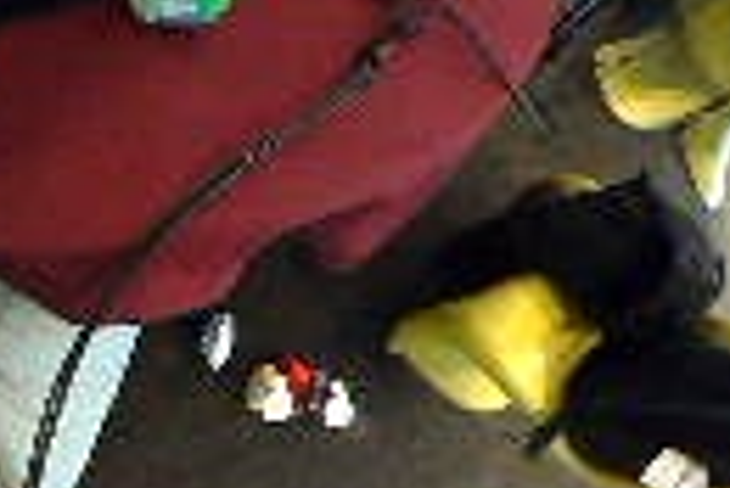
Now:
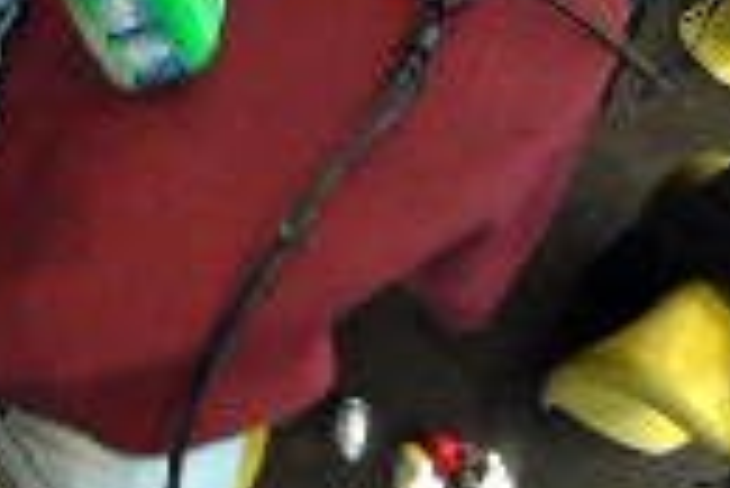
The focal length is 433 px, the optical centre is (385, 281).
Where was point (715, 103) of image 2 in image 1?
[602, 133]
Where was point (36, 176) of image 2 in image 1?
[43, 75]
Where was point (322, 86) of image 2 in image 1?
[295, 66]
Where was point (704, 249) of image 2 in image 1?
[546, 250]
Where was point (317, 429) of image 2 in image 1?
[183, 340]
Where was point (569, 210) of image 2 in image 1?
[450, 186]
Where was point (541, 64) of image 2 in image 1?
[456, 91]
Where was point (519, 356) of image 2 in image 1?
[376, 305]
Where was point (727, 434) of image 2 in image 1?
[534, 401]
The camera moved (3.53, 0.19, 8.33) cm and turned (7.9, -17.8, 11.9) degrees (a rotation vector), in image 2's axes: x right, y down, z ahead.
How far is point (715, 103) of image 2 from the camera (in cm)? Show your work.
In image 1: (602, 133)
Lens distortion: too large to triangulate
Depth ≈ 116.8 cm
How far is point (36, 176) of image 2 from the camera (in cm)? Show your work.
In image 1: (43, 75)
Lens distortion: too large to triangulate
Depth ≈ 18.9 cm
